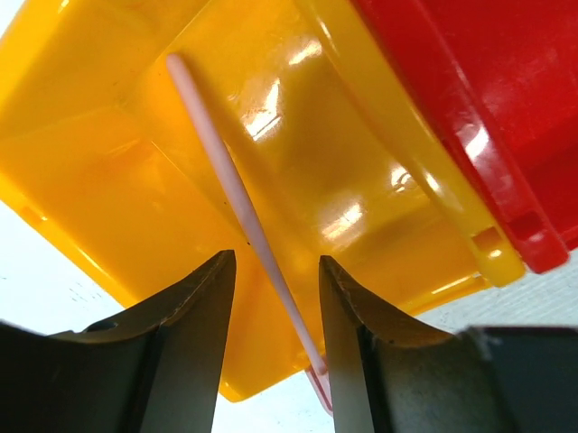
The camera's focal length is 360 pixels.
Depth order question: does point [409, 20] come after point [150, 137] going away from the camera? no
Locate an orange-yellow bin with one point. [135, 181]
